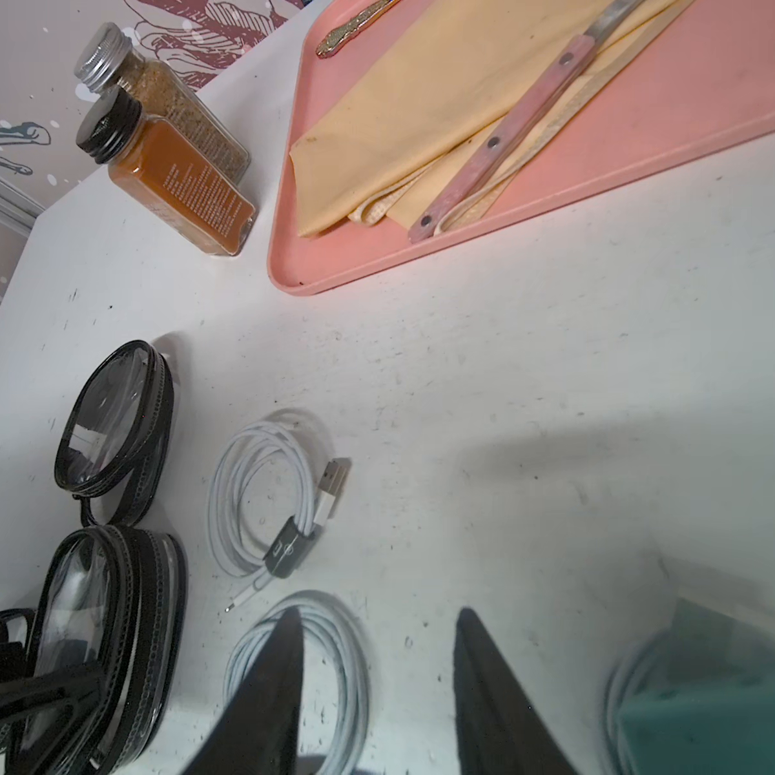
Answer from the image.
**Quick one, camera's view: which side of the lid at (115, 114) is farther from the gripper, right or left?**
Left

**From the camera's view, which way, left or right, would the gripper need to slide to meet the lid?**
Left

